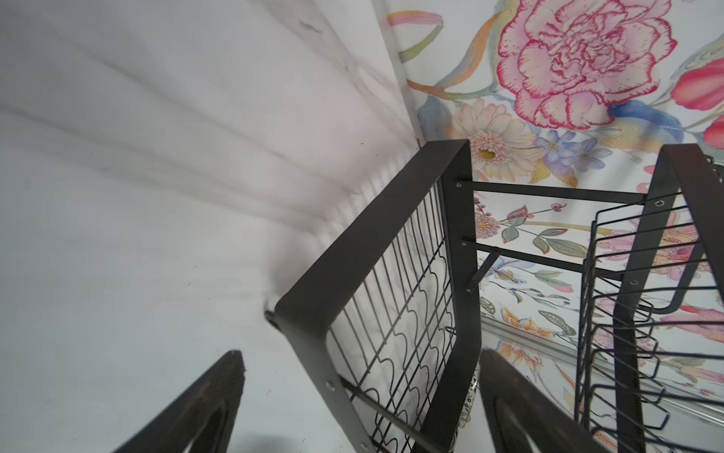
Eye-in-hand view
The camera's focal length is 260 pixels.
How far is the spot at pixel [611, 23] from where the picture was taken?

8.5 inches

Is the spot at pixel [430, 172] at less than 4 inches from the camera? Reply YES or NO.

NO

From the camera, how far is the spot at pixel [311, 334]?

6.3 inches

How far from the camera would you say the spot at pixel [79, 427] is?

5.1 inches

